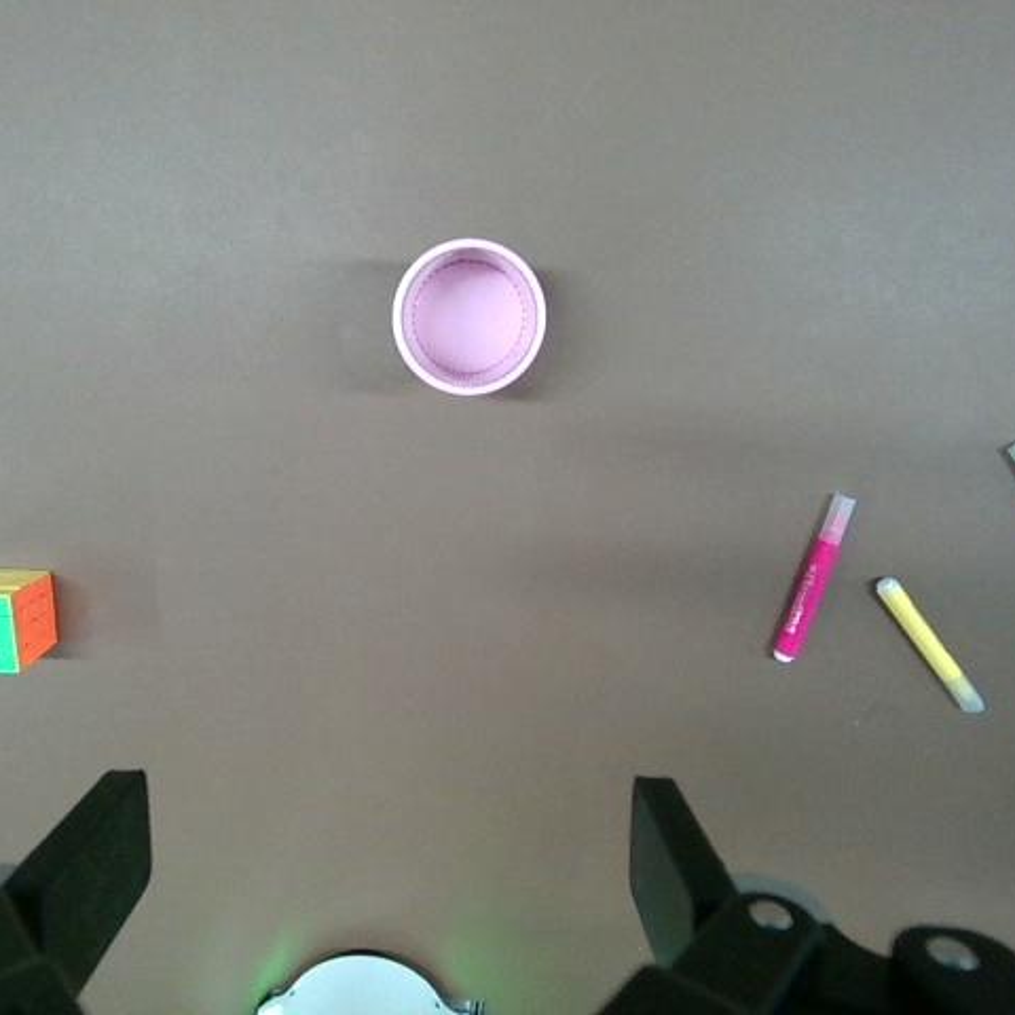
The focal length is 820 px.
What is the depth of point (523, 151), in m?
0.550
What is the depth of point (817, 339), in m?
0.573
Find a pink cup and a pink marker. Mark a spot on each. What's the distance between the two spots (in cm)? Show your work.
Pink cup: pixel (468, 318), depth ≈ 57.2 cm
Pink marker: pixel (810, 576), depth ≈ 60.7 cm
Gap across the image ≈ 31.4 cm
Depth gap = 60.7 - 57.2 = 3.5 cm
Total distance = √(gap across the image² + depth gap²) = √(31.4² + 3.5²) = 31.6 cm
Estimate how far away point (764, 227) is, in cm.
55.6
